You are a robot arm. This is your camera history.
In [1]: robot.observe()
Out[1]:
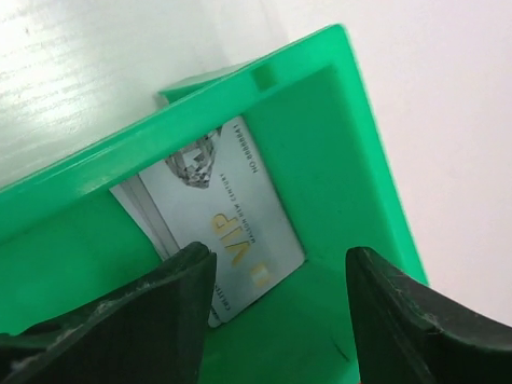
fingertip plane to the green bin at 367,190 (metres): 0.016
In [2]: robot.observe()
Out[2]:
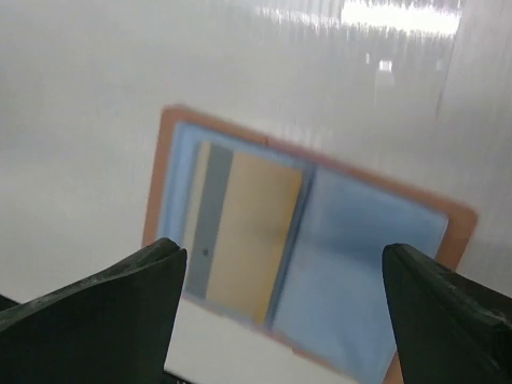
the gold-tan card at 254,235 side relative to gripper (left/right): left
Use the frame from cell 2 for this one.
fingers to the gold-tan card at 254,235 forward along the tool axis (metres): 0.043
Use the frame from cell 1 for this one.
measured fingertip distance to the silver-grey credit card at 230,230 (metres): 0.048
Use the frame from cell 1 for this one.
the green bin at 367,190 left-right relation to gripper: right
